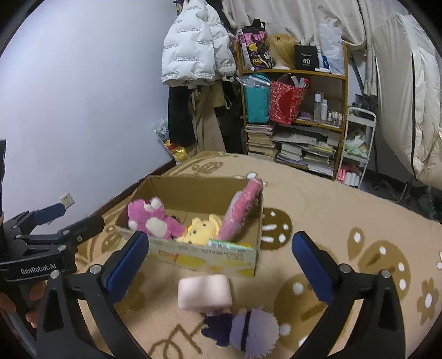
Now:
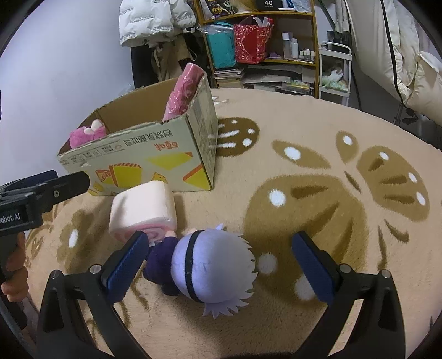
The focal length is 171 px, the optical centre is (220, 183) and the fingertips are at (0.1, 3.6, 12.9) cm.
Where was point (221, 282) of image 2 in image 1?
[262, 343]
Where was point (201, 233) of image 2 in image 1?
[251, 314]
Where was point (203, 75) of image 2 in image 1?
[262, 190]
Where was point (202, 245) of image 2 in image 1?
[253, 323]
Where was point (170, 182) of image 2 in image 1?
[226, 272]
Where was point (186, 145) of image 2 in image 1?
[249, 260]
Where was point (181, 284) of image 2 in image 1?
[235, 342]
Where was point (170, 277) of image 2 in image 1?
[228, 338]
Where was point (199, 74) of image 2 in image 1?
[260, 190]
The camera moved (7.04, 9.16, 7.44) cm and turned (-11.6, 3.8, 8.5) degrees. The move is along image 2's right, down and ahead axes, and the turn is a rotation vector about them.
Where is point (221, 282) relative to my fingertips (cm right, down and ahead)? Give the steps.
Same point in image 1: (262, 343)
Lens distortion: too large to triangulate
Depth ~ 11.0 cm
Right of the camera ~ 0.0 cm
Down from the camera ~ 7.2 cm
From the fingertips = (right, down, depth) - fingertips = (0.0, 7.2, 11.0) - (0.1, 3.6, 12.9) = (-0.1, 3.6, -1.9) cm
Would the fingertips close on that exact spot? no
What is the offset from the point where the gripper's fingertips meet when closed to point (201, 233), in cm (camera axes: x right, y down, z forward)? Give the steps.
Same point in image 1: (251, 314)
Lens distortion: too large to triangulate
Depth ~ 14.2 cm
Right of the camera ~ -1.7 cm
Down from the camera ~ 4.4 cm
From the fingertips = (right, down, depth) - fingertips = (-1.7, 4.4, 14.2) - (0.1, 3.6, 12.9) = (-1.8, 0.8, 1.3) cm
Would the fingertips close on that exact spot? maybe
